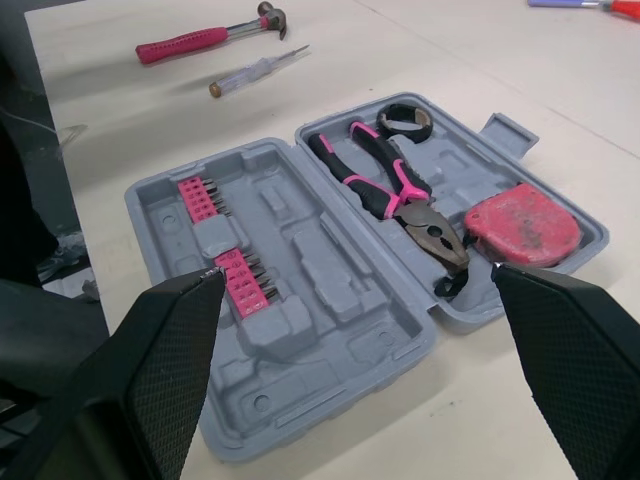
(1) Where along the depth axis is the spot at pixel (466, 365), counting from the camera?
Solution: Approximately 19.6 cm.
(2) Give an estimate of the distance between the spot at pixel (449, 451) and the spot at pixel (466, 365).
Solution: Approximately 4.2 cm.
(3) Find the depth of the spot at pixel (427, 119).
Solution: Approximately 32.0 cm.
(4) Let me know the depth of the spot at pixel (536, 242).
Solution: Approximately 22.3 cm.
